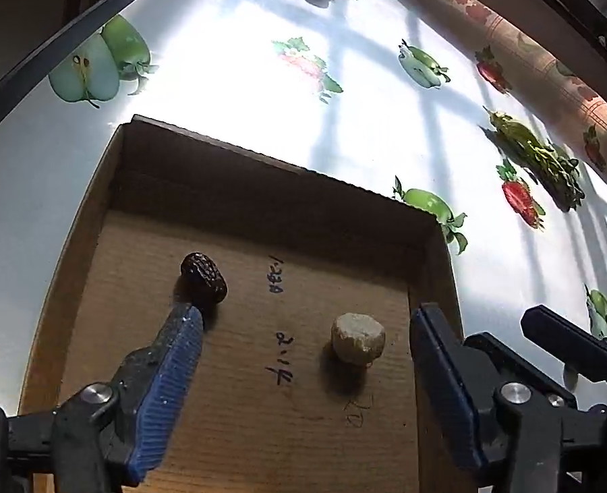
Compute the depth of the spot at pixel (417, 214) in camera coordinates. roughly 25.6 cm
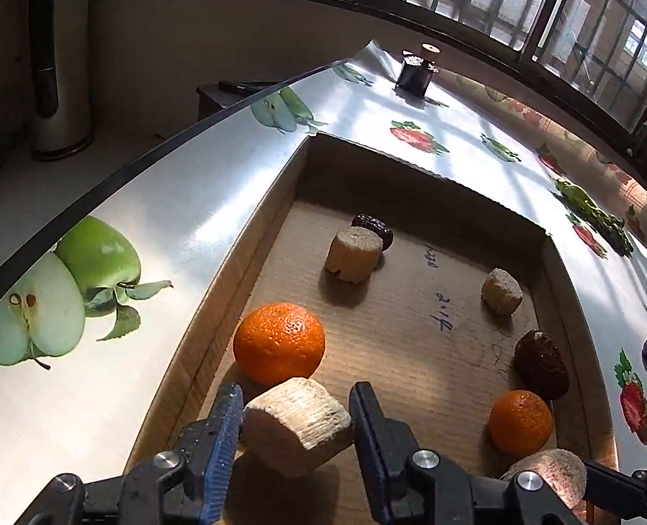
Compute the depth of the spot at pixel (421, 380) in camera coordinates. roughly 15.9 cm
